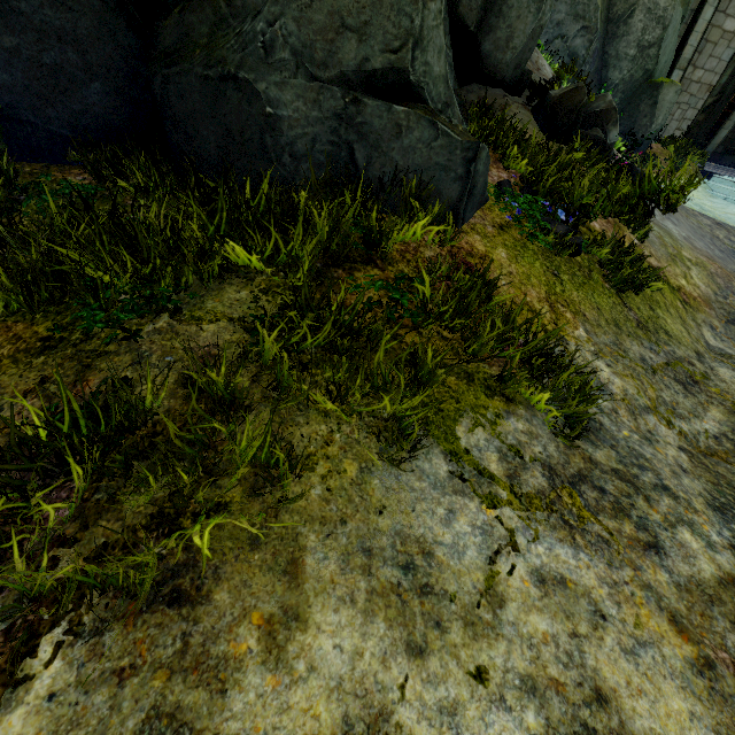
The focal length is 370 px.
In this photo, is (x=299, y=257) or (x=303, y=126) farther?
(x=303, y=126)

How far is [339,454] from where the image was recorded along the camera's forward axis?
171cm

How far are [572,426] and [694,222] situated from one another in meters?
10.0

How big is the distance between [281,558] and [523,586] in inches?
38.1

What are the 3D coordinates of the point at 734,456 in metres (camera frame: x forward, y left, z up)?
(3.05, -3.05, -0.74)

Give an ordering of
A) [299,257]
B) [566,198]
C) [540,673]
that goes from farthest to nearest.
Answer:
[566,198] → [299,257] → [540,673]

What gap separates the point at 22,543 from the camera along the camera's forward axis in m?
1.26

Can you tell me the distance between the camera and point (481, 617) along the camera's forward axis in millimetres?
1359

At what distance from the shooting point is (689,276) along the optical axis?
19.4 ft

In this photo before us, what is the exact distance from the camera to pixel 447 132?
10.6 ft

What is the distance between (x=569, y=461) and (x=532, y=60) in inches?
356

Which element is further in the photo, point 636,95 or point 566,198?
point 636,95

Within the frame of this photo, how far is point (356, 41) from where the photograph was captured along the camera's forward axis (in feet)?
9.45

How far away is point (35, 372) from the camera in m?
1.79

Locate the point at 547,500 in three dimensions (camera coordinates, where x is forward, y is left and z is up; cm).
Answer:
(183, -89, -66)

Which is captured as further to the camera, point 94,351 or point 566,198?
point 566,198

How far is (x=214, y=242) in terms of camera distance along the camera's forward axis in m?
2.33

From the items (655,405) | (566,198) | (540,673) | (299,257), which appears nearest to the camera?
(540,673)

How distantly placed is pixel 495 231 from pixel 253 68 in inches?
106

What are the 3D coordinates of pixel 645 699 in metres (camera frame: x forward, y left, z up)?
(1.27, -0.96, -1.15)

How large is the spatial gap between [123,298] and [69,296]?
1.52 feet

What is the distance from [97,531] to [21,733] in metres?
0.52

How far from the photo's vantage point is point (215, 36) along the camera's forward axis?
296 centimetres
